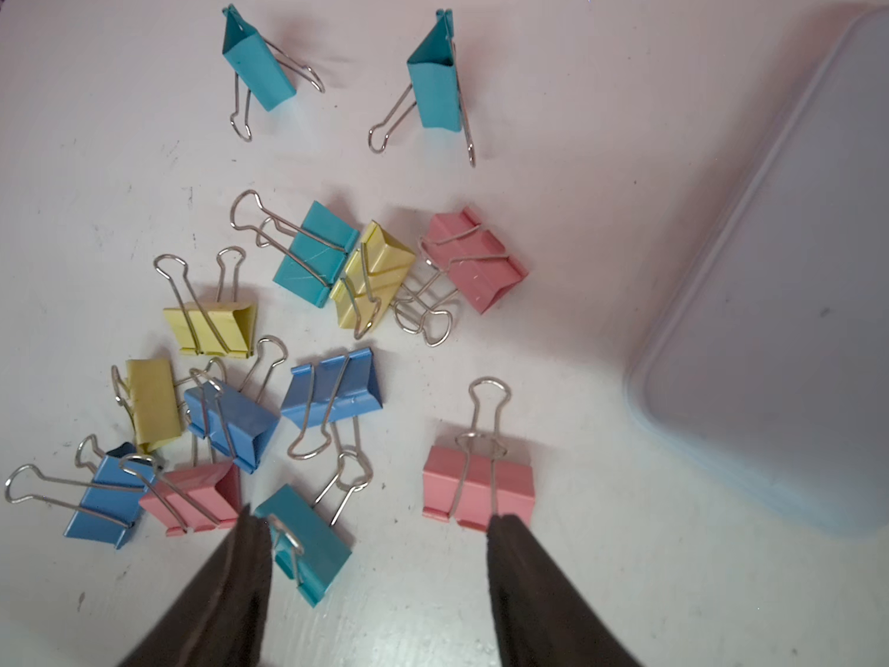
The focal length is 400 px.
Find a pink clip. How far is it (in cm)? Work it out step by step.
Location: (462, 246)
Edges: (434, 215), (503, 293)
Size in pixels = sqrt((503 - 434)**2 + (293 - 215)**2) = 104 px
Actual size ~ 5.4 cm
Distance = focal length * actual size / size in pixels = 400 * 5.4 / 104 = 20.8 cm
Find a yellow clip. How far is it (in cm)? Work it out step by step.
Location: (391, 258)
Edges: (345, 328), (392, 236)
Size in pixels = sqrt((392 - 345)**2 + (328 - 236)**2) = 103 px
Actual size ~ 5.4 cm
Distance = focal length * actual size / size in pixels = 400 * 5.4 / 103 = 21.0 cm
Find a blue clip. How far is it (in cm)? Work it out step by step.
Location: (337, 391)
Edges: (282, 403), (376, 377)
Size in pixels = sqrt((376 - 282)**2 + (403 - 377)**2) = 98 px
Actual size ~ 5.7 cm
Distance = focal length * actual size / size in pixels = 400 * 5.7 / 98 = 23.3 cm
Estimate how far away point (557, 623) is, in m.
0.062
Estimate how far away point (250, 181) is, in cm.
27.9
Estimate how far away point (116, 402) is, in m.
0.277
